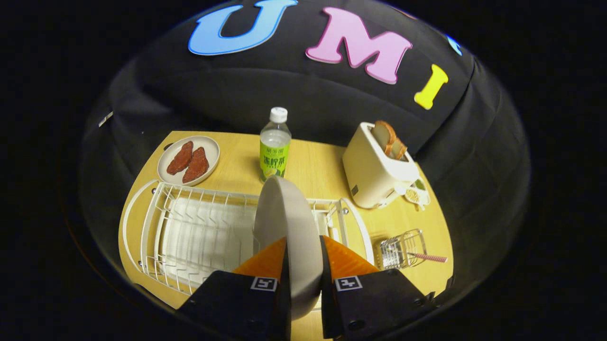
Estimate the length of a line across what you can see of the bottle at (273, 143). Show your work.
Actual span: about 5.8 cm
Edge pixels: (259, 143), (290, 143)
Span in the image = 290 - 259 = 31 px
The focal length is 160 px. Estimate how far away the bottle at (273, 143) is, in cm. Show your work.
Distance = focal length * actual span / span in the image = 160 * 5.8 / 31 = 29.9 cm
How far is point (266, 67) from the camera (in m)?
0.34
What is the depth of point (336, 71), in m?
0.38
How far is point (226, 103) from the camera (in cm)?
41.9
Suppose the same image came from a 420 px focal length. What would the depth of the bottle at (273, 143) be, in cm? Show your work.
Distance = focal length * actual span / span in the image = 420 * 5.8 / 31 = 78.6 cm
